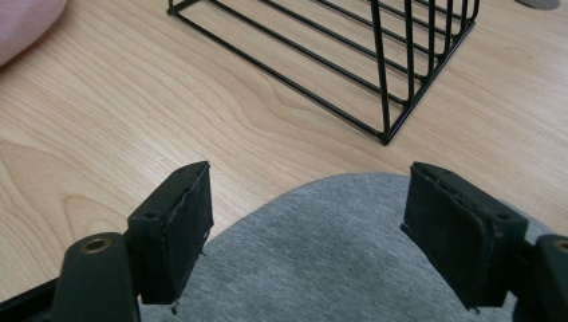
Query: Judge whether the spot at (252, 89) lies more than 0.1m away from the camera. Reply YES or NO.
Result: YES
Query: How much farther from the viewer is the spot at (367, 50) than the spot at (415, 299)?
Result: roughly 0.088m
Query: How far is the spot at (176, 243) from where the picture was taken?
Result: roughly 0.071m
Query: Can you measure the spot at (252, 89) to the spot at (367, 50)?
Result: roughly 0.092m
